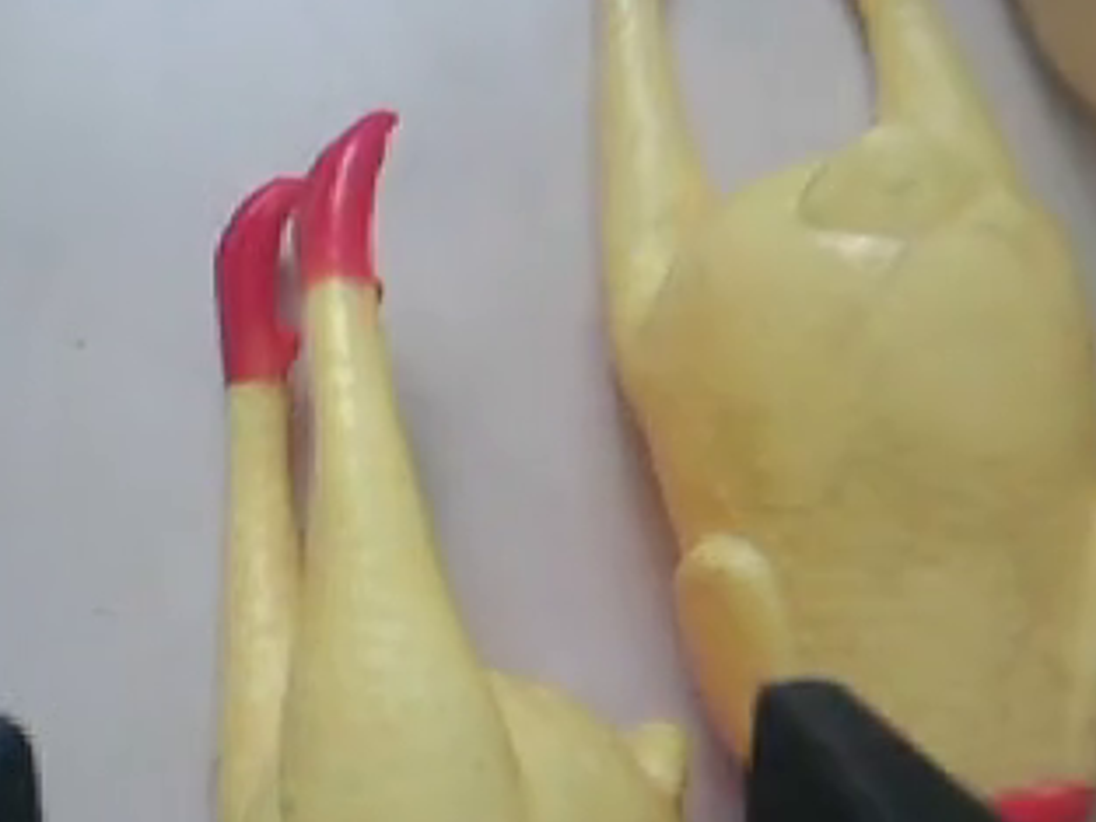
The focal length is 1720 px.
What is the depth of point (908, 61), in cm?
35.9
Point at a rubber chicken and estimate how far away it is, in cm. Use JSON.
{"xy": [849, 341], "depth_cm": 28.8}
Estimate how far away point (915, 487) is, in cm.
28.6
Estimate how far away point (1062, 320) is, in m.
0.290
